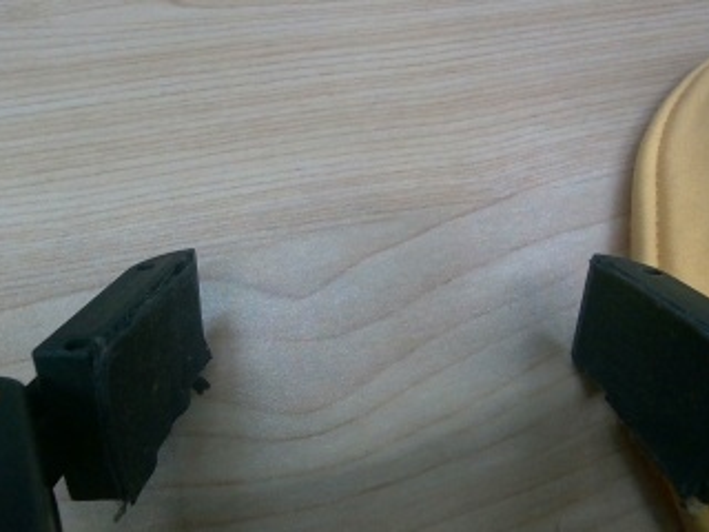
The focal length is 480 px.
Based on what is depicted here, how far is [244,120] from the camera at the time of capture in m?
0.134

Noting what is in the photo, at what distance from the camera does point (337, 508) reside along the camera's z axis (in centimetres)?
9.2

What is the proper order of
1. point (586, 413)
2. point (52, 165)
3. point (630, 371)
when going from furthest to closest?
point (52, 165), point (586, 413), point (630, 371)

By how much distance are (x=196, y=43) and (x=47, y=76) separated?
0.044 metres

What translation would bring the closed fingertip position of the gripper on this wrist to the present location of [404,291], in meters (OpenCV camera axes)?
(0.004, -0.002, -0.001)

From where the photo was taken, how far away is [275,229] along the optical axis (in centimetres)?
11.9

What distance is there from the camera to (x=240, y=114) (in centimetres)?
13.5

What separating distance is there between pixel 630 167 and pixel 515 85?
0.040m

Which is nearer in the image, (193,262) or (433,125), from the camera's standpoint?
(193,262)

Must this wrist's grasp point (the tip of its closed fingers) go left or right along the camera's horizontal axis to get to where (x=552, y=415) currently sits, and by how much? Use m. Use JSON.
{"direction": "right", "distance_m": 0.034}

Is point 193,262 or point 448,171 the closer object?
point 193,262

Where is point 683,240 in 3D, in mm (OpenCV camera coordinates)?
(81, -6, 119)

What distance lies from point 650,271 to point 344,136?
8.1 cm

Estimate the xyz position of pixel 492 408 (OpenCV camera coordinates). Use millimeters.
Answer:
(29, 30, 102)

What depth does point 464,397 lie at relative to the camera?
0.103m

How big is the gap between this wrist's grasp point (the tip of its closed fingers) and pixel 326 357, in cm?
2.0

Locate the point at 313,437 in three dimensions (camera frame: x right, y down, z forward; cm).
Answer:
(-0.8, 3.5, 9.8)

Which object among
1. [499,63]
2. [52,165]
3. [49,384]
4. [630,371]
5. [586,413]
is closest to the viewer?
[49,384]

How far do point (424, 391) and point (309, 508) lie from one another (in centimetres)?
3.3

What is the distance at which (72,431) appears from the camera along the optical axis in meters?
0.061

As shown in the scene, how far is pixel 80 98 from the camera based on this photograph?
13.6 centimetres

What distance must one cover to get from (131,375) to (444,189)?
8.8 centimetres

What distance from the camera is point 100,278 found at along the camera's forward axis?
112 mm

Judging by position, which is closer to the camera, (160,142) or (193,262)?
(193,262)

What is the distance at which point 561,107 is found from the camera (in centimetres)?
13.9

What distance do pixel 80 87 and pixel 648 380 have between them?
6.18 inches

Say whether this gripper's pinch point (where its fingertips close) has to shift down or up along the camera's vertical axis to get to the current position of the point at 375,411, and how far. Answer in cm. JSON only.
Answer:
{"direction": "down", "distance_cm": 2.3}
